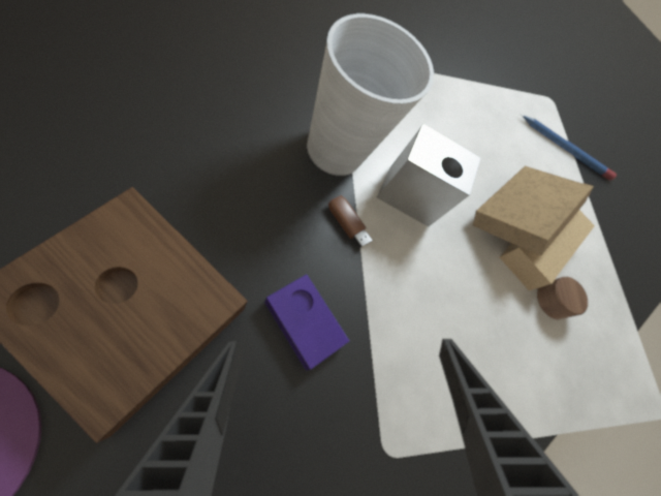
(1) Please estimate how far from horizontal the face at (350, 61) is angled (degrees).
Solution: 84°
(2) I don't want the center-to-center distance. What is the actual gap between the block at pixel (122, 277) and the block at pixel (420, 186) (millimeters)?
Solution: 167 millimetres
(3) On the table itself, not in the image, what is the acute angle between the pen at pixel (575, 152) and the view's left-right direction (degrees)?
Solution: 28°
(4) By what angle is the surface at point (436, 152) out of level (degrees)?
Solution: 0°
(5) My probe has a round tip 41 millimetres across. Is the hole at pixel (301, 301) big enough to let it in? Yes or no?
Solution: No
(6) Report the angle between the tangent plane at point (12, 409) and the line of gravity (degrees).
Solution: 90°
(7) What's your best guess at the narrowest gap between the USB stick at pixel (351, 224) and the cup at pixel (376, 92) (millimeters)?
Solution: 26 millimetres
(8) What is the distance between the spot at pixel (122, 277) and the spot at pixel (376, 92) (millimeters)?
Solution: 256 millimetres
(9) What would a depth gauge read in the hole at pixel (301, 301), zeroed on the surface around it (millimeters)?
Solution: 4 millimetres
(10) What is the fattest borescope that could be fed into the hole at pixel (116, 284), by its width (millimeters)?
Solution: 25 millimetres
